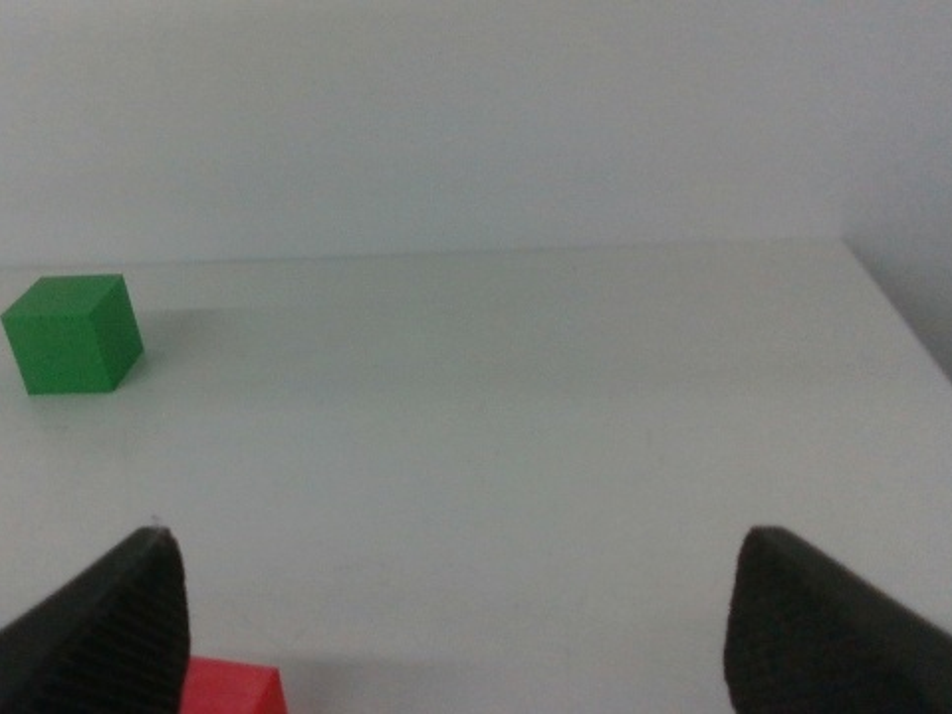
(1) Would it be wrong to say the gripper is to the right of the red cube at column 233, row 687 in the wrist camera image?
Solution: no
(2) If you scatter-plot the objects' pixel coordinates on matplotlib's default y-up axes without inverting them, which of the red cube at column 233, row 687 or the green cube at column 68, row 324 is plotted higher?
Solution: the red cube
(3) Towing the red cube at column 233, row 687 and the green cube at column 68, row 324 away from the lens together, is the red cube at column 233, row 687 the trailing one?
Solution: yes
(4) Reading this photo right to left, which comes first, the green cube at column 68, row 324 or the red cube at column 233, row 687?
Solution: the red cube
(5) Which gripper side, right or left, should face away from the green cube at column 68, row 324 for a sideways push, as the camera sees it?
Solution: right
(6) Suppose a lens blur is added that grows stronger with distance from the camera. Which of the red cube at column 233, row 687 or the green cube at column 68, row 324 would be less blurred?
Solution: the red cube
